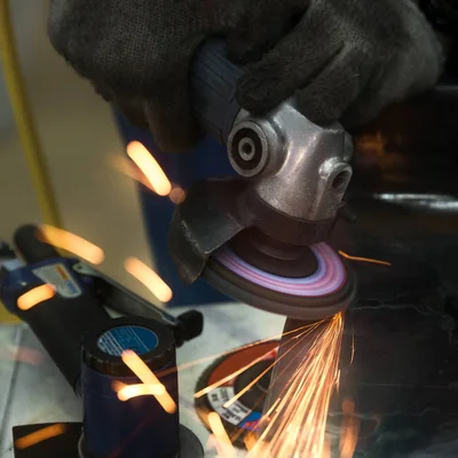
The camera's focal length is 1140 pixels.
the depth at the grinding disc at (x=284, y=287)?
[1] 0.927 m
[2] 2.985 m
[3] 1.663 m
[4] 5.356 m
[1]
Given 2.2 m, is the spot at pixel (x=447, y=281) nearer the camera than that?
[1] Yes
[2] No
[1]
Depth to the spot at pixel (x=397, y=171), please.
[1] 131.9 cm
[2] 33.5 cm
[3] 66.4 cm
[1]
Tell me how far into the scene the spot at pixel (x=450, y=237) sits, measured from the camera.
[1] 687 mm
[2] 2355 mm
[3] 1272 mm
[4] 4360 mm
[3]
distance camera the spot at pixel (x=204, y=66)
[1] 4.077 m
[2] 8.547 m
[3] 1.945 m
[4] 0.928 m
[4]
